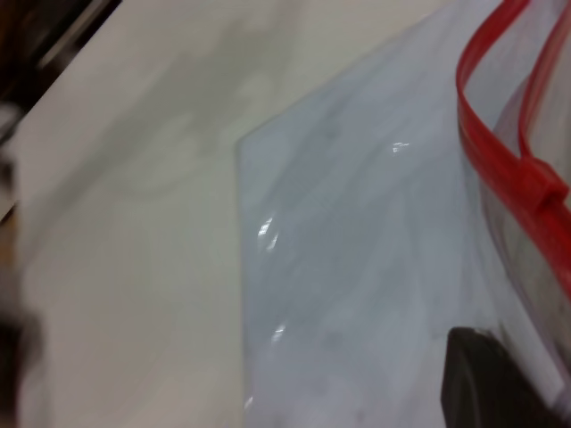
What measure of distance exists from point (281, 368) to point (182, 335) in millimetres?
87

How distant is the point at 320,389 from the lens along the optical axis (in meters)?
0.25

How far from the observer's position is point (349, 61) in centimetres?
35.6

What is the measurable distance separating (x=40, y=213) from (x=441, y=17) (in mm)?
438

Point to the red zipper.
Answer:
[500, 152]

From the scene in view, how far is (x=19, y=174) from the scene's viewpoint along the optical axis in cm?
66.1

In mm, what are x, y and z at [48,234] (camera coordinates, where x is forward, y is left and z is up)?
(532, 225, -15)

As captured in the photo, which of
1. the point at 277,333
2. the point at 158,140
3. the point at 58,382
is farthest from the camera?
the point at 158,140

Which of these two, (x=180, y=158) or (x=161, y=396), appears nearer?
(x=161, y=396)

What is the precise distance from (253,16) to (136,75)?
165 millimetres

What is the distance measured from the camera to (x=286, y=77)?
395mm

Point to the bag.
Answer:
(357, 267)

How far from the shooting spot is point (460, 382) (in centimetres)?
10.2

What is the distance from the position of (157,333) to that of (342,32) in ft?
0.78

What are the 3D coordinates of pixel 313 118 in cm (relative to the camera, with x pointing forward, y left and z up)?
(35.2, -2.1, 6.5)

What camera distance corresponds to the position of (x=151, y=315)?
1.204 ft

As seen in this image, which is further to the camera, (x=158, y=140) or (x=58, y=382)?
(x=158, y=140)

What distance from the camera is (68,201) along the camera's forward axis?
538 millimetres

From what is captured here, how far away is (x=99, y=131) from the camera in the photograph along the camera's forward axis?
22.35 inches
